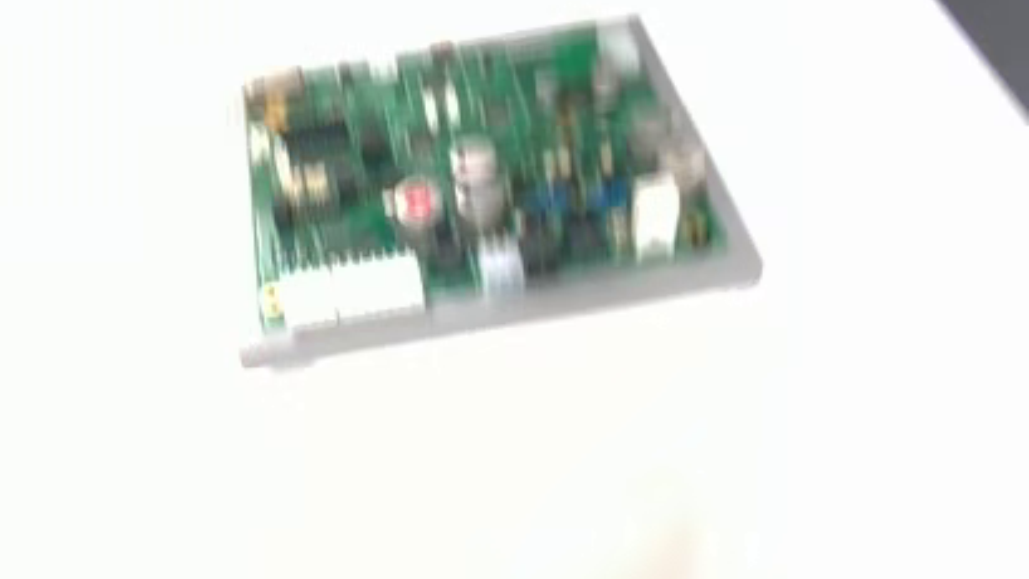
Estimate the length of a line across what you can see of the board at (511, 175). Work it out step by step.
Actual span ≈ 18.5 cm
Opposite edges: (252, 219), (704, 144)
Span in the image = √((704 - 252)² + (219 - 144)²) = 458 px
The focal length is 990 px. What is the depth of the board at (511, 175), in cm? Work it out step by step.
Depth = focal length · actual span / span in the image = 990 · 18.5 / 458 = 40.0 cm
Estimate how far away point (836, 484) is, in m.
0.473
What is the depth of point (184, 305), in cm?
56.8
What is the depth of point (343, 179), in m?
0.399
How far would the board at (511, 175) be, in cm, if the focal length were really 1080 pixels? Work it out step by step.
Depth = focal length · actual span / span in the image = 1080 · 18.5 / 458 = 43.6 cm
